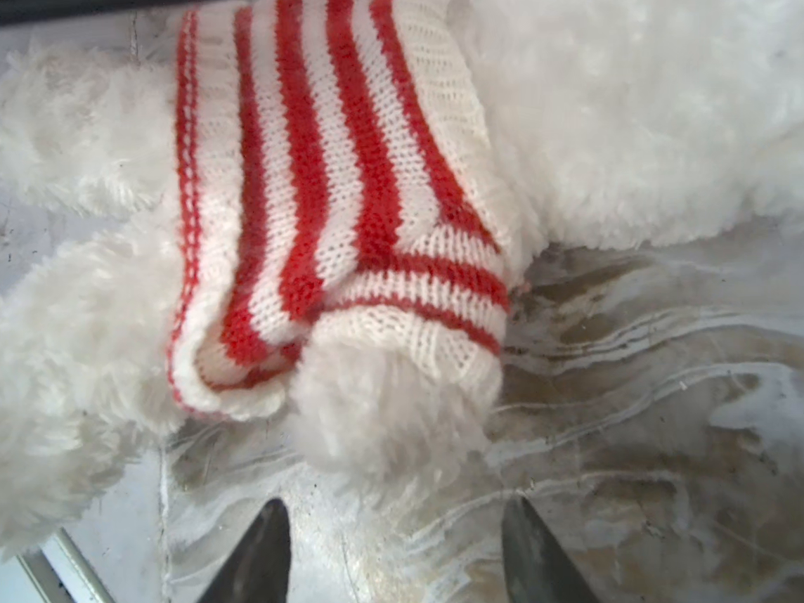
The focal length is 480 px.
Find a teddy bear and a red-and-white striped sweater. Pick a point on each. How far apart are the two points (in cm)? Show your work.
Teddy bear: pixel (690, 57), depth ≈ 11.1 cm
Red-and-white striped sweater: pixel (348, 200), depth ≈ 11.0 cm
Gap in the image plane ≈ 8.6 cm
Depth gap = 11.1 - 11.0 = 0.1 cm
Distance = sqrt(gap in the image plane^2 + depth gap^2) = sqrt(8.6^2 + 0.1^2) = 8.6 cm
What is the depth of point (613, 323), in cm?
17.3
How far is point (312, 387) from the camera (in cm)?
9.8
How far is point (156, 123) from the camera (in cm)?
13.0
